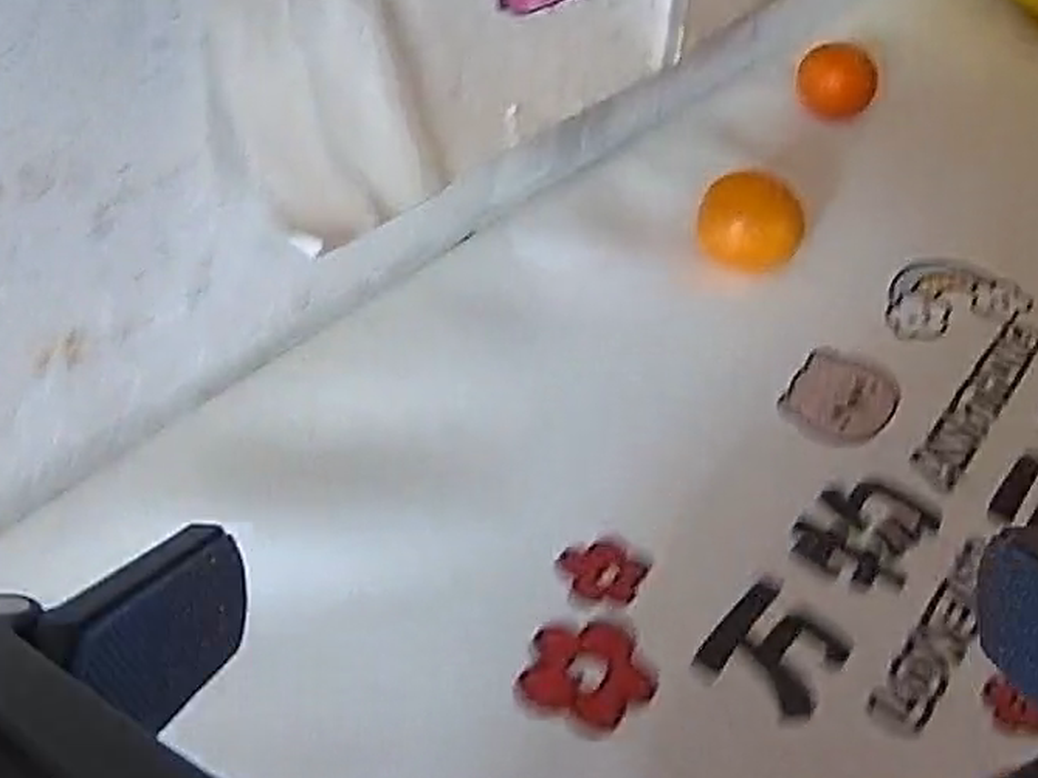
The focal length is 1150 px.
Operator: How much distance separates the camera from the orange citrus at (750, 222)?
Robot: approximately 37.1 cm
Operator: For the orange citrus at (750, 222), is its width over 6 cm?
Robot: no
